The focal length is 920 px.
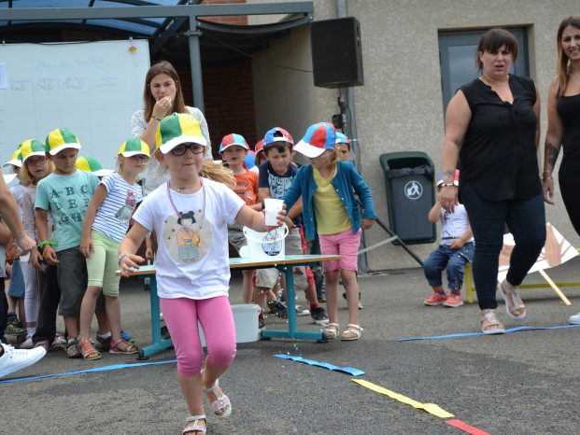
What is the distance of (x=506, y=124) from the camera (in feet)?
20.5

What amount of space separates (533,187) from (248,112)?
11.4 meters

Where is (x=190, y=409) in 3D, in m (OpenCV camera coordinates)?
(-0.44, 0.85, 4.11)

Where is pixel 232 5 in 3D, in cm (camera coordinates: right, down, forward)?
(-76, -280, 1218)

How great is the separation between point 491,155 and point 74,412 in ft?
10.6

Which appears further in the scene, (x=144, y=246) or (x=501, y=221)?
(x=144, y=246)

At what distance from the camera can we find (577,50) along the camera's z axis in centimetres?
638

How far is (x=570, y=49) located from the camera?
640 centimetres

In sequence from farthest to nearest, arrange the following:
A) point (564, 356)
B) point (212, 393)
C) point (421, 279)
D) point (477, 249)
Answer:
point (421, 279), point (477, 249), point (564, 356), point (212, 393)

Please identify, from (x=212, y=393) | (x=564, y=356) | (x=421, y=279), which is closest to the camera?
(x=212, y=393)

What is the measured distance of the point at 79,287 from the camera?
22.5 ft

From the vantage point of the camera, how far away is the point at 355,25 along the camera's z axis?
468 inches

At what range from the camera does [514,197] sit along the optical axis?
247 inches

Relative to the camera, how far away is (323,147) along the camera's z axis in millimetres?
6768

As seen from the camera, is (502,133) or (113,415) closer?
(113,415)

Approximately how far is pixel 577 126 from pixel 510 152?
0.60 meters

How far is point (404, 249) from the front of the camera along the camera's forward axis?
42.1ft

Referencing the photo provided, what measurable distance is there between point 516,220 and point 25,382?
134 inches

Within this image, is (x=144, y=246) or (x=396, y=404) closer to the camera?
(x=396, y=404)

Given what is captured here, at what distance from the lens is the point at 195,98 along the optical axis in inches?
482

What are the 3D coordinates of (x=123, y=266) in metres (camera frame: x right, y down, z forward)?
(-0.73, 0.22, 4.07)

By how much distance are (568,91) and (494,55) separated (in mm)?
658

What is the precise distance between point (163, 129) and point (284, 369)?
1.98 m
